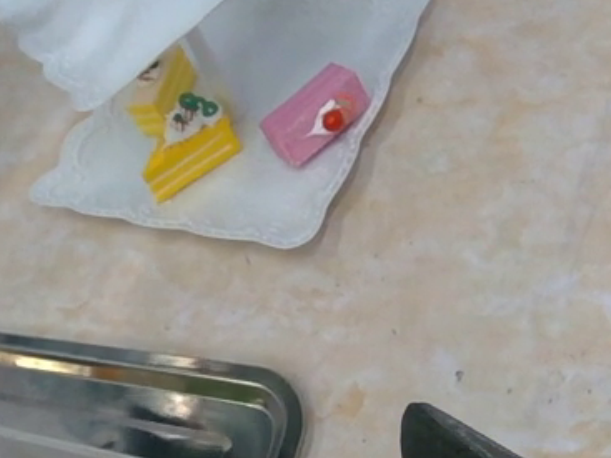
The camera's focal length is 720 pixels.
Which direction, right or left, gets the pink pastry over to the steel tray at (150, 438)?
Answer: left
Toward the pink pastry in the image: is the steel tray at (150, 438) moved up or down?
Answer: up
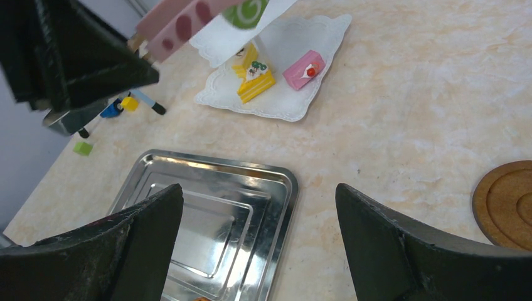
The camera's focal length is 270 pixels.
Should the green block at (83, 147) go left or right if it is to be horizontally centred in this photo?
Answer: right
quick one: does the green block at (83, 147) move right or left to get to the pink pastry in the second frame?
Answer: right
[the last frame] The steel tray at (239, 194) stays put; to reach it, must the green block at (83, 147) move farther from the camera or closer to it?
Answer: closer
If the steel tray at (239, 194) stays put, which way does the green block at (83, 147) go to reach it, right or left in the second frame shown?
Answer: right
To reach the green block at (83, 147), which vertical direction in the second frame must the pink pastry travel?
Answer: down
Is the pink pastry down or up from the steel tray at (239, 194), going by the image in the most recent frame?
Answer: up
